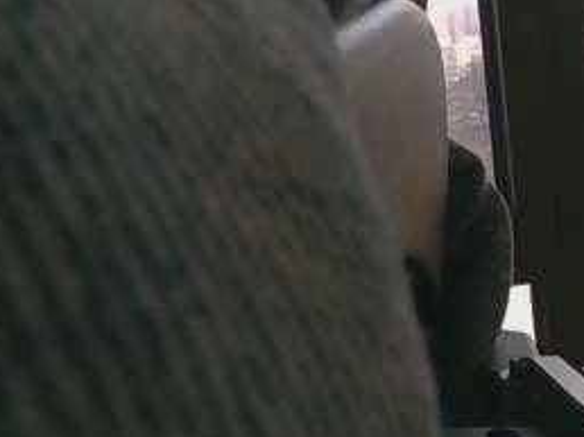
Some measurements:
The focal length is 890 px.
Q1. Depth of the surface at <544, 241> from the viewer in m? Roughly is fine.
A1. It's roughly 1.3 metres from the lens.

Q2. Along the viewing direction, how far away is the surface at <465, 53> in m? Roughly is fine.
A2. 1.2 metres, roughly.

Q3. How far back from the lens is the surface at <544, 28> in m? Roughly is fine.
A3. 1.2 metres from the camera.

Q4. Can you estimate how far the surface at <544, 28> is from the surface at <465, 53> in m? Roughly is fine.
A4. Just about 0.1 metres.

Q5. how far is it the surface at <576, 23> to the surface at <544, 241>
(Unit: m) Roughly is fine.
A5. I get 0.3 metres.

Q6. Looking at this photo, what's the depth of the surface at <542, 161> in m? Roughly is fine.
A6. That's 1.2 metres.

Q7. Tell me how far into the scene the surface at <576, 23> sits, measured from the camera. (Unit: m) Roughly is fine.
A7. Maybe 1.2 metres.

